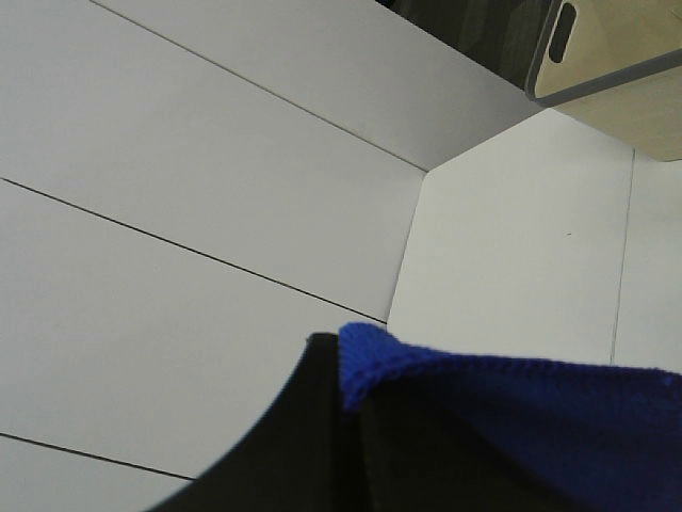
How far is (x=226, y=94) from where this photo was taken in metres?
1.169

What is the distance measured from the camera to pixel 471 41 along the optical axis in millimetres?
2922

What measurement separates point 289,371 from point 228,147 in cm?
49.7

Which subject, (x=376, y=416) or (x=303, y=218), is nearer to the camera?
(x=376, y=416)

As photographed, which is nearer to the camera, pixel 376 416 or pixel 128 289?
pixel 376 416

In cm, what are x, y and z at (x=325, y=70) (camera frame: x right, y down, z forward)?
(-3.2, -39.3, 128.1)

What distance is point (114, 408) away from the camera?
0.958m

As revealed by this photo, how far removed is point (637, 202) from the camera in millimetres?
700

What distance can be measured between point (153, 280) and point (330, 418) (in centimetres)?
101.6

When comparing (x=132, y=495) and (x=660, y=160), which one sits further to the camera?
(x=132, y=495)

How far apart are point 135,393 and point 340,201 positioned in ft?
1.924

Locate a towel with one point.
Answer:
[512,405]

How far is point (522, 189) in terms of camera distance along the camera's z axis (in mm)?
935

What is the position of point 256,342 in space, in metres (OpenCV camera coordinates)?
(-0.171, 0.228, 1.089)

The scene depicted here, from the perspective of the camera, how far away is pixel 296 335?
3.700ft

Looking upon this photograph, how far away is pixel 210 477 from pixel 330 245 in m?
1.135

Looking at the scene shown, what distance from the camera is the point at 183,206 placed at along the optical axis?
1.083 metres

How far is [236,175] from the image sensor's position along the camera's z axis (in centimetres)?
114.2
